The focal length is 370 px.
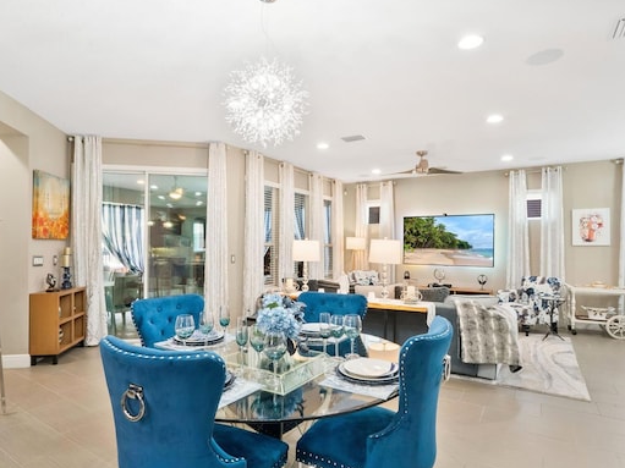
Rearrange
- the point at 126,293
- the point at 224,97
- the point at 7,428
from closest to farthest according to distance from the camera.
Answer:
the point at 7,428 → the point at 224,97 → the point at 126,293

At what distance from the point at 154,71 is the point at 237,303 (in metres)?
3.55

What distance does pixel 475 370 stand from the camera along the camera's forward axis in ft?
13.0

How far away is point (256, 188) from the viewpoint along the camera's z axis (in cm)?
592

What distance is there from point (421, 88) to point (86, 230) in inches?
179

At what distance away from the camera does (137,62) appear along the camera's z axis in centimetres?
306

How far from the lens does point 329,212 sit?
8312 millimetres

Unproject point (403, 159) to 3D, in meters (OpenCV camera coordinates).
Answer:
(1.56, -1.28, 6.36)

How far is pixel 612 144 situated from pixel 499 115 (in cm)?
252

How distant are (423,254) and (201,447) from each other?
7.30 meters

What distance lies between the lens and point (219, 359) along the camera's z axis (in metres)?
1.20

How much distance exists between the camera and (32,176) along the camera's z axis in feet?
14.0

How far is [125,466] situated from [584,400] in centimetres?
386

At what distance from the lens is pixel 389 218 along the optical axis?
27.0 feet

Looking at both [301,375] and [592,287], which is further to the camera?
[592,287]

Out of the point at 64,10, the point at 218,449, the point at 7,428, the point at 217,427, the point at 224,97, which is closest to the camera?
the point at 218,449

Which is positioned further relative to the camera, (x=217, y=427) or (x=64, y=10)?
(x=64, y=10)

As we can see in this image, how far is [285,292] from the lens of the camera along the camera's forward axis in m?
5.48

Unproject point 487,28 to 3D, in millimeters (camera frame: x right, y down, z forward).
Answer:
(1196, -1403, 2545)

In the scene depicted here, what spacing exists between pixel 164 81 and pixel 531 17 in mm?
2947

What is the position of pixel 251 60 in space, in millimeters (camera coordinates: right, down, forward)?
(-493, -1396, 2995)

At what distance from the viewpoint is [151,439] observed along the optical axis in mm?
1229

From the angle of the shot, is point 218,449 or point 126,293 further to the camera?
point 126,293
